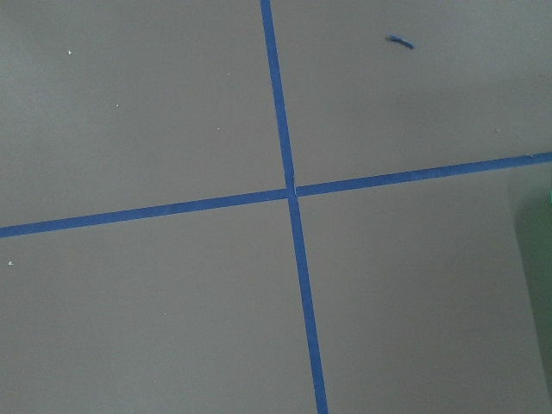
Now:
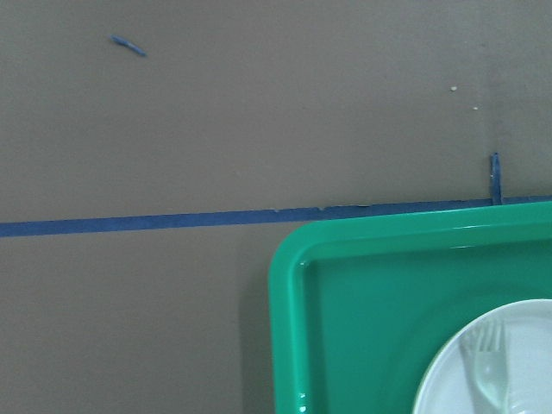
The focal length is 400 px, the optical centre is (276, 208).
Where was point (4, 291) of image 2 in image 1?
[345, 230]
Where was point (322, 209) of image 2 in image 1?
out of view
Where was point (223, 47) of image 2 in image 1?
[473, 33]
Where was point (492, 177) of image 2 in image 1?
out of view
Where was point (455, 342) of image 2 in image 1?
out of view
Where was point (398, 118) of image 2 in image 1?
out of view
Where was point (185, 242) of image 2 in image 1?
[467, 185]
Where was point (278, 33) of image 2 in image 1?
[513, 17]
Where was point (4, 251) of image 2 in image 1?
[340, 202]
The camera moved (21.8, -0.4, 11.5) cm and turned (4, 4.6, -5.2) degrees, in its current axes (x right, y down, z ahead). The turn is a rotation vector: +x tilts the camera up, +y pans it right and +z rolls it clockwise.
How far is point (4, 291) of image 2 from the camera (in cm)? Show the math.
In image 1: (345, 230)
Lens distortion: small
With the camera's turn undone = (345, 230) rotated by (-4, -4.6, 5.2) degrees = (309, 262)
Disparity in x = 309 − 4 = 305 px
Pixels from centre = 309 − 276 = 33 px
Depth = (focal length × move right − pixels from centre × move ahead) / disparity = (400 × 21.8 − 33 × 11.5) / 305 = (8720 − 379.5) / 305 = 8340.5 / 305 = 27.3 cm
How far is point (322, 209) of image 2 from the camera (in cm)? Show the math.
In image 1: out of view, so can't triangulate
Depth ≈ 29.5 cm
